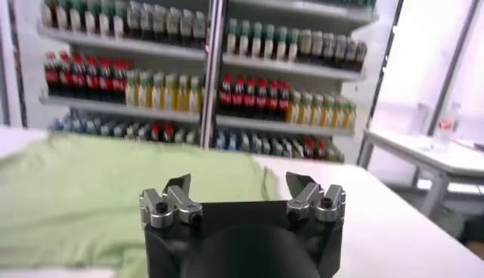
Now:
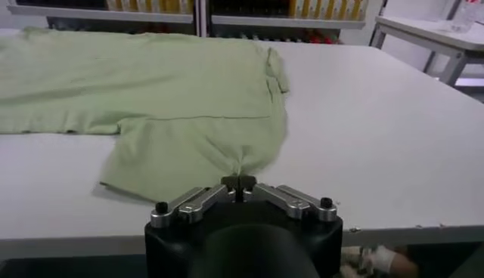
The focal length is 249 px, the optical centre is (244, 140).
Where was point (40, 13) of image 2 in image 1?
[66, 104]
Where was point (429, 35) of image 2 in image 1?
[412, 153]
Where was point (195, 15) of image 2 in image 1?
[202, 116]
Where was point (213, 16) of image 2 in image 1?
[218, 118]
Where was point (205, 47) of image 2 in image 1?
[207, 161]
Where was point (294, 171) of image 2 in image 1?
out of view
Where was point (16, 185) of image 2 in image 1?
out of view
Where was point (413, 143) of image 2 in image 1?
out of view
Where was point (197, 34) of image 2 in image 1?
[201, 134]
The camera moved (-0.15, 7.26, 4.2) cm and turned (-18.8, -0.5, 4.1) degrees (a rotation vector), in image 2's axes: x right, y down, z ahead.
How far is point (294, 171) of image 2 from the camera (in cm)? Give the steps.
In image 1: out of view, so can't triangulate
Estimated depth ≈ 25.1 cm
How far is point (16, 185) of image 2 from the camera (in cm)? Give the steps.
In image 1: out of view, so can't triangulate
Estimated depth ≈ 21.6 cm
